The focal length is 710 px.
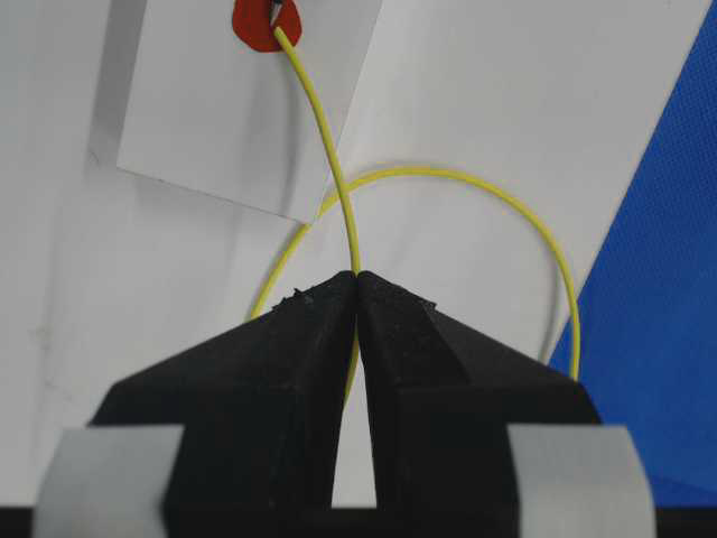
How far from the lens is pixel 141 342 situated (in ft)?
0.752

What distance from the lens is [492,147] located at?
214mm

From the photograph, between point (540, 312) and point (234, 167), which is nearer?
point (234, 167)

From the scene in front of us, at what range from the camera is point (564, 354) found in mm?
245

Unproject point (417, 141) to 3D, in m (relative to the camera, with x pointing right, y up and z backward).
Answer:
(0.021, 0.037, -0.212)

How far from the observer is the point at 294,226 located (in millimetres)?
218

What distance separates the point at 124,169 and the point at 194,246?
0.122 feet

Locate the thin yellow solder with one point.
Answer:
[324,133]

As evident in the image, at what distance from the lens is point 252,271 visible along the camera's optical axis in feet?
0.730

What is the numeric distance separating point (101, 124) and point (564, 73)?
0.133 metres

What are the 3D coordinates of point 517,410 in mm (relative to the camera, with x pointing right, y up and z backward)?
(17, -15, -71)

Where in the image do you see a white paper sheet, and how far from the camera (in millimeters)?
[213, 124], 184 millimeters

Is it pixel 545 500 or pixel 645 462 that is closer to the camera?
pixel 545 500

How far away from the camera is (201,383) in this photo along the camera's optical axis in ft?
0.254

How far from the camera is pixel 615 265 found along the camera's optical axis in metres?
0.237

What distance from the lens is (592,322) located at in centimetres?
24.5

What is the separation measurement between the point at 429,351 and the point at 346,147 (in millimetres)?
125

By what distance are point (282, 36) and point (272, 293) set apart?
0.277ft

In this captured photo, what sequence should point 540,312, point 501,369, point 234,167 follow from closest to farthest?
point 501,369 < point 234,167 < point 540,312

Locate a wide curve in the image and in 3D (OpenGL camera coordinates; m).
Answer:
[539, 229], at (0.060, 0.011, -0.222)
